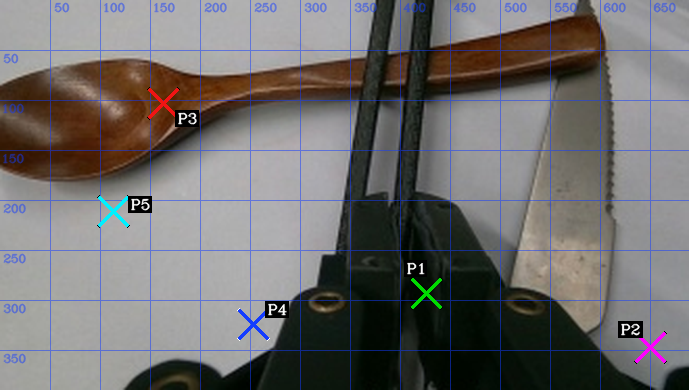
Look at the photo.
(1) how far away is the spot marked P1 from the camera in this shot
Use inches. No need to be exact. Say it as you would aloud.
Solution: Three inches.
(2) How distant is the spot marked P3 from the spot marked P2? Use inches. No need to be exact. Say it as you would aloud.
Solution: Five inches.
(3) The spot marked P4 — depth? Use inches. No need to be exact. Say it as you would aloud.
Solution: Four inches.
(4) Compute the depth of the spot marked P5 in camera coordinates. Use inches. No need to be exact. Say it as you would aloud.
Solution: Five inches.
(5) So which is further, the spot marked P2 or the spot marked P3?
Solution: The spot marked P3.
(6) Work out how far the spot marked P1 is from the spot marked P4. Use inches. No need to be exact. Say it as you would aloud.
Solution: Two inches.
